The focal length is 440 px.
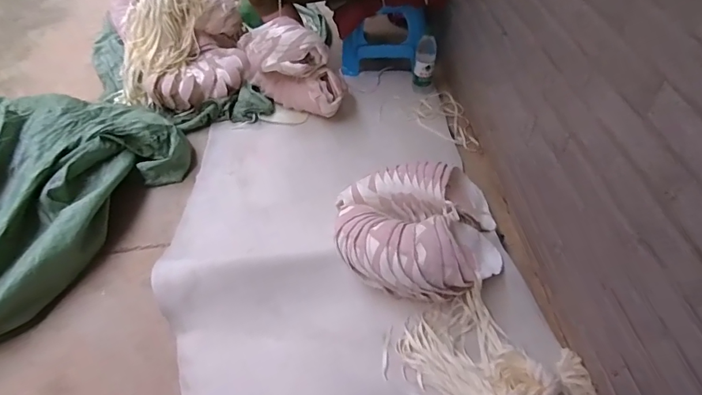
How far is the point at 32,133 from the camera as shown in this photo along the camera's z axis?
120.0 cm

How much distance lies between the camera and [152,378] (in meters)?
0.881

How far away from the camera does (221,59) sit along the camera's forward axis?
1.487 metres

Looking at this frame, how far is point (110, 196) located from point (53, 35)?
53.65 inches

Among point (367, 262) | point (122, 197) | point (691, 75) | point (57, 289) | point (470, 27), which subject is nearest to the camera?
point (691, 75)

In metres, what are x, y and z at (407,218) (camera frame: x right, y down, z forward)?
(0.137, 0.051, 1.053)

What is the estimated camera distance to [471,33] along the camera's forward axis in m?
1.343

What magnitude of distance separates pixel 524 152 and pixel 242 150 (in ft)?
2.746

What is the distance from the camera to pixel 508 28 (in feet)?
3.463

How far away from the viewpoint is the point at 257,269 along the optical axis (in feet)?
3.372

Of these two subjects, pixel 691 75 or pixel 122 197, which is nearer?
pixel 691 75

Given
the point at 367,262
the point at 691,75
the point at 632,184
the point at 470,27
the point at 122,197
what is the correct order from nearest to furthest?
1. the point at 691,75
2. the point at 632,184
3. the point at 367,262
4. the point at 122,197
5. the point at 470,27

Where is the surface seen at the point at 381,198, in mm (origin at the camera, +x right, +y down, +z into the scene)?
(73, 2, 1051)

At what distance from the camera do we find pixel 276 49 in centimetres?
128.3

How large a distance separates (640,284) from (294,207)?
0.828 m

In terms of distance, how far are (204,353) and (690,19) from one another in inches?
39.37

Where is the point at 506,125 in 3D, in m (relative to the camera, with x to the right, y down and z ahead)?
(0.396, -0.182, 1.106)

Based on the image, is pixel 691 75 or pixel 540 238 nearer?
pixel 691 75

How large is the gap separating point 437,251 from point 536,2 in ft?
1.834

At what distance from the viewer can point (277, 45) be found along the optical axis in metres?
1.286

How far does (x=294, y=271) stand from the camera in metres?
1.033

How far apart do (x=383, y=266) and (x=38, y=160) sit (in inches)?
37.92

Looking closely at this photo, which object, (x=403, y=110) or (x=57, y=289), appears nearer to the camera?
(x=57, y=289)
